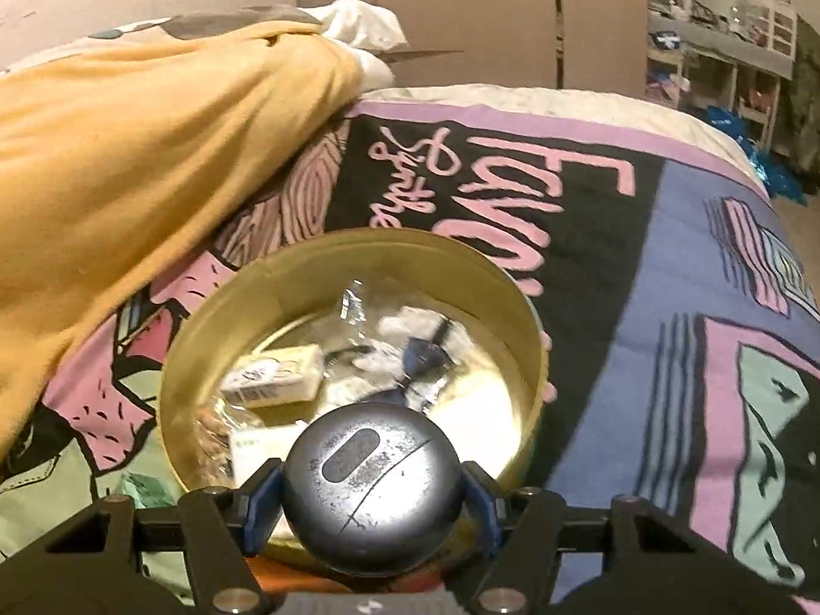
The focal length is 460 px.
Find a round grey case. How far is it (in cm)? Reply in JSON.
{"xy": [373, 496], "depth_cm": 11.7}
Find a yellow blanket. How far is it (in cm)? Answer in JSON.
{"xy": [71, 215], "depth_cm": 39.7}
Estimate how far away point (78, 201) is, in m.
0.397
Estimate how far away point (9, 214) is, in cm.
34.4
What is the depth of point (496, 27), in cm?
159.4
